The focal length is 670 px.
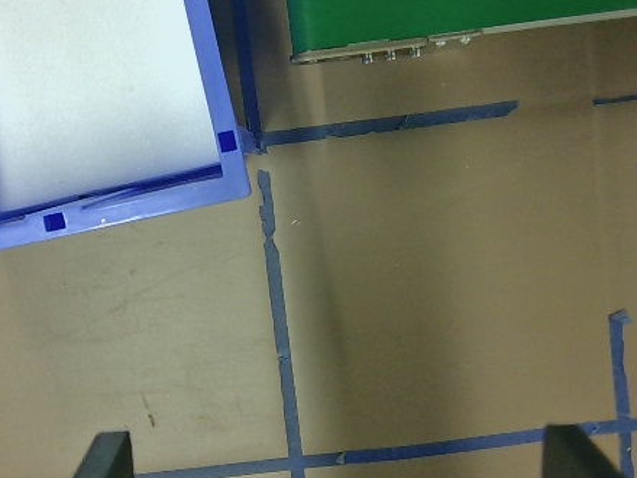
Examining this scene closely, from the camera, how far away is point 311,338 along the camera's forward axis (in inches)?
19.64

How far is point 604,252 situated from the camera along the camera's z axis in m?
0.495

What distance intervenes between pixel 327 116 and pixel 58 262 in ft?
0.737

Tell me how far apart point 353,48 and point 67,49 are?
0.633 feet

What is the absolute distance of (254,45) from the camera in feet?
1.529

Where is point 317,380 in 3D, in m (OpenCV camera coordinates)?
(-0.001, 0.104, 0.504)

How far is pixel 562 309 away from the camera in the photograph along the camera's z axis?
0.500 meters

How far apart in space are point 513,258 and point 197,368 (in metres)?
0.245

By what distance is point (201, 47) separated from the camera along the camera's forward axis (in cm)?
33.9

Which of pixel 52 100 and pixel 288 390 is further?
pixel 288 390

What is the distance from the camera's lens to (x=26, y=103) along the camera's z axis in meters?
0.438

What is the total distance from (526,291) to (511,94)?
0.142 metres

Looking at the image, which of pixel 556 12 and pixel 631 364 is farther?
pixel 631 364

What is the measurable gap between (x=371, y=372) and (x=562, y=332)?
0.142 meters

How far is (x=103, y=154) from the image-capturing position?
447mm

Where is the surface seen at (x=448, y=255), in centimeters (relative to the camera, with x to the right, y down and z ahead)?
(9.3, 1.2, 49.2)

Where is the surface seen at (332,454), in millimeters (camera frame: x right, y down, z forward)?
(10, 161, 512)

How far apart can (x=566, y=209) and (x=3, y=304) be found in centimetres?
41.8

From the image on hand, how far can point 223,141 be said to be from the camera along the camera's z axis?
1.125ft

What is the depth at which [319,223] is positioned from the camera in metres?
0.486

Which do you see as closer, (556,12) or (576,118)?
(556,12)
